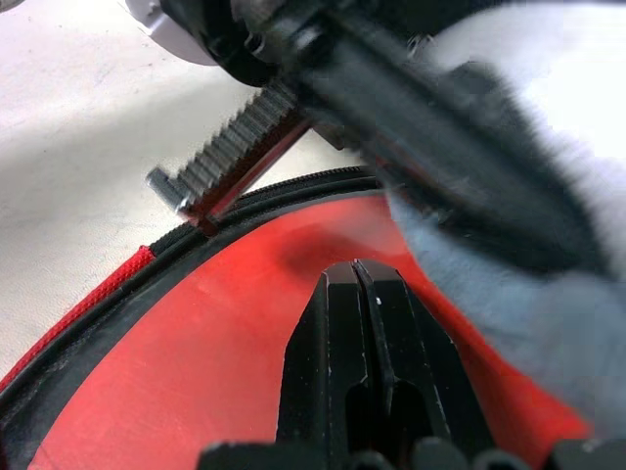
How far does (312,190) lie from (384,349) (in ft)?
0.232

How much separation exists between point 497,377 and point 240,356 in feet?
0.195

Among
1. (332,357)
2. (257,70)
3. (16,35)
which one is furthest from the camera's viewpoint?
(16,35)

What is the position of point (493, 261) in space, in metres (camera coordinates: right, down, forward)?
(0.032, 0.005, 0.067)

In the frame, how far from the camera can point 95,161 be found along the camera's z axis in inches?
6.68

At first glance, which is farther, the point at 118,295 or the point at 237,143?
the point at 118,295

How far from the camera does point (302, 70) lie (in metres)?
0.070

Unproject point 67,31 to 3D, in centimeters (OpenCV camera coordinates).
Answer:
(-15.6, -13.1, 24.6)

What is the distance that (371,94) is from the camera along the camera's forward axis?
6.5 centimetres

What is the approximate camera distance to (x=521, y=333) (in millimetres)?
70

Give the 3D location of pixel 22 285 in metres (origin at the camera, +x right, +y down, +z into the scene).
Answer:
(-0.101, 0.018, 0.134)

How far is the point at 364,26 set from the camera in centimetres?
6.5

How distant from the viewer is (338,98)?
0.218 feet

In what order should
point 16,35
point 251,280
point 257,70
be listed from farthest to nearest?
1. point 16,35
2. point 251,280
3. point 257,70

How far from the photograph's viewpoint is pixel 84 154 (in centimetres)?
17.3

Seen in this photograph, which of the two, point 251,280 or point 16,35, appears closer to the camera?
point 251,280

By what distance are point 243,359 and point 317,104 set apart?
0.064 metres

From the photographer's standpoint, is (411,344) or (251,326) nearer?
(411,344)

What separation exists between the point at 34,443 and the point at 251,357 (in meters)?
0.053

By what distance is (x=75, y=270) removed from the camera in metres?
0.136

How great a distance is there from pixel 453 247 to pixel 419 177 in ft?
0.049

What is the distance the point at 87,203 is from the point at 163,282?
0.071m

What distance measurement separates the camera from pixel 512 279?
0.220 ft
